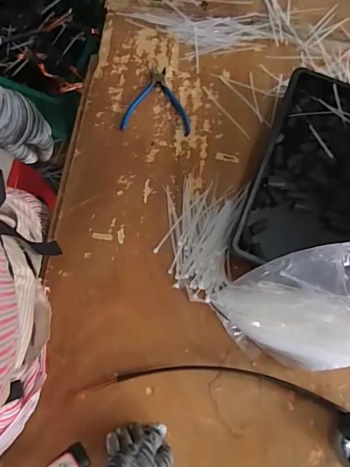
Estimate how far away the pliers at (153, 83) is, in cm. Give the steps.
Opposite edges: (120, 123), (190, 123)
True span parallel to the image plane ≈ 13.0 cm
Span in pixels = 190 − 120 = 70 px
Focal length ≈ 390 px
Depth = focal length × true span / span in pixels = 390 × 13.0 / 70 = 72.4 cm
